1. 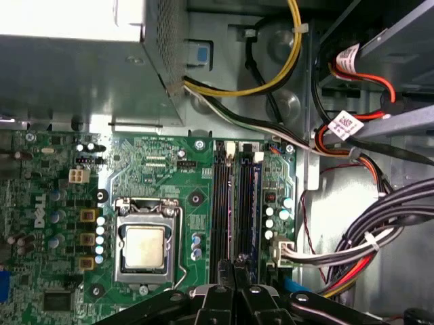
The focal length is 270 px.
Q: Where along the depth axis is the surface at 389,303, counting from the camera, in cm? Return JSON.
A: {"estimate_cm": 23.8}
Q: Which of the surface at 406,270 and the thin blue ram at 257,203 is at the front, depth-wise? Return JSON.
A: {"estimate": "thin blue ram at 257,203"}
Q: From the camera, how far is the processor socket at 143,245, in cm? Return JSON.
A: {"estimate_cm": 20.5}
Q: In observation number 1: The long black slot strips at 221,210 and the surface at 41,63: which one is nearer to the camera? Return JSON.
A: {"estimate": "surface at 41,63"}
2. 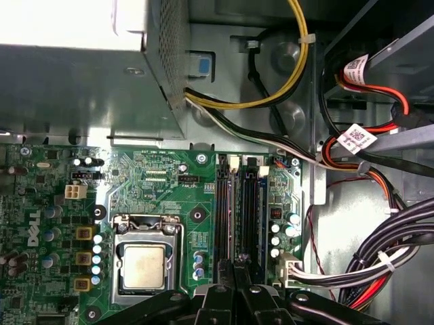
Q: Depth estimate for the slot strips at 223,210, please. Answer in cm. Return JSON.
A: {"estimate_cm": 20.1}
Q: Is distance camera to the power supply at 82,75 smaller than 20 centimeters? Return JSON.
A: {"estimate": true}
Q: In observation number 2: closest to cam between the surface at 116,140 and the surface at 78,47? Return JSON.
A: {"estimate": "surface at 78,47"}
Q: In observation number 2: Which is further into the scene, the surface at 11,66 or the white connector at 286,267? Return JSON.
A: {"estimate": "white connector at 286,267"}
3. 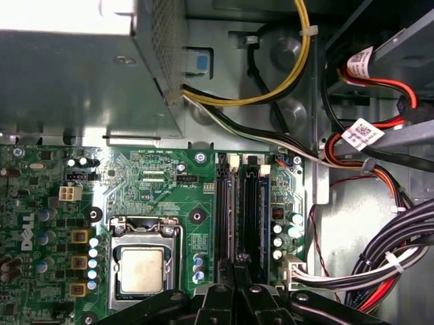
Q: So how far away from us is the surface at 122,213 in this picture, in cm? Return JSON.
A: {"estimate_cm": 19.5}
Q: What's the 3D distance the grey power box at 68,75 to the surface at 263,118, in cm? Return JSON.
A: {"estimate_cm": 15.5}
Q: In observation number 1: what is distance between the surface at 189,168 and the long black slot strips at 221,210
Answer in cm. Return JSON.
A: {"estimate_cm": 4.1}
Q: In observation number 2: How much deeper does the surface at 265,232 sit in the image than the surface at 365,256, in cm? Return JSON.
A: {"estimate_cm": 2.9}
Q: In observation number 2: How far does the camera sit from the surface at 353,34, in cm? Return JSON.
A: {"estimate_cm": 17.8}
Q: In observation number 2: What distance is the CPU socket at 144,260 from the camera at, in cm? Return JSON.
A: {"estimate_cm": 19.5}
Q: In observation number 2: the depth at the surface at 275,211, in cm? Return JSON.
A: {"estimate_cm": 20.0}
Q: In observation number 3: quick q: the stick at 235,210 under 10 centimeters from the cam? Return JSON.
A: {"estimate": false}
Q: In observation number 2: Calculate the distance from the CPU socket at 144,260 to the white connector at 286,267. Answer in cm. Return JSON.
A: {"estimate_cm": 10.1}
